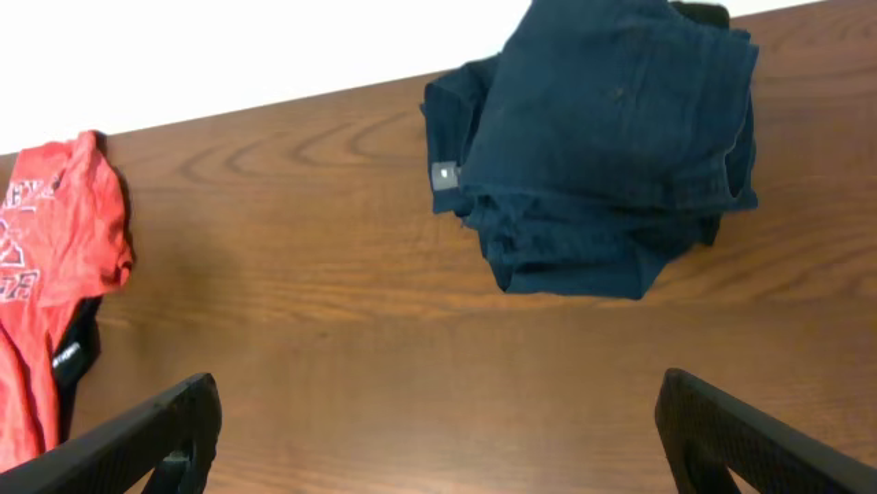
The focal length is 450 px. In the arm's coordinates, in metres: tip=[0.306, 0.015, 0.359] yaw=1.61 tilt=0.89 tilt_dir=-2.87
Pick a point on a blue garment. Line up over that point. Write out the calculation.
Blue garment: pixel (592, 142)
Spot straight below the gripper: (545, 440)
Error right in the image ≈ 0.075 m
Error up in the image ≈ 0.256 m
Image right, in the arm's axes = (cos(yaw), sin(yaw)) = (cos(1.61), sin(1.61)) = (-0.039, 0.999)
Image up, in the arm's axes = (-sin(yaw), cos(yaw)) = (-0.999, -0.039)
Move = error right × image right + error up × image up = 0.075 × (-0.039, 0.999) + 0.256 × (-0.999, -0.039) = (-0.259, 0.065) m
Target = tip + move = (0.306, 0.015) + (-0.259, 0.065) = (0.047, 0.080) m
Distance to move = √((-0.259)² + 0.065²) = 0.267 m
Lined up already (within 0.02 m)? 0.267 ≥ 0.02, so no
